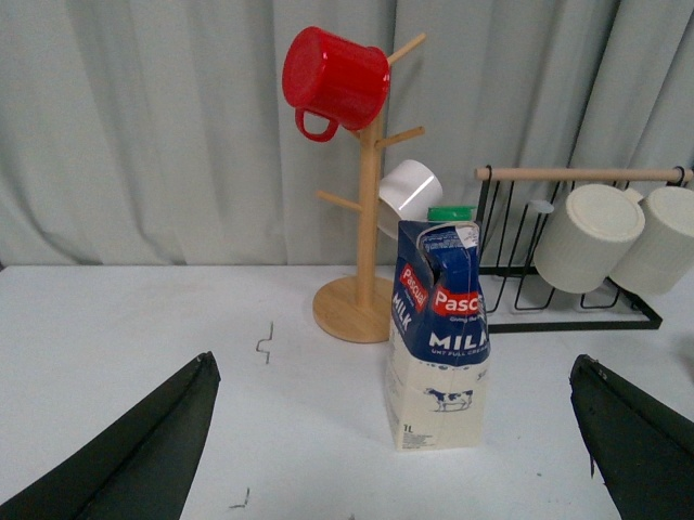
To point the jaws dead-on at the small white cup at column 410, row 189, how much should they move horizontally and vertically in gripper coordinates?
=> 60 millimeters to the right and 91 millimeters down
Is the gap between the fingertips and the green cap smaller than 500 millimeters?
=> Yes
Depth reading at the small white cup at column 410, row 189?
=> ~465 millimeters
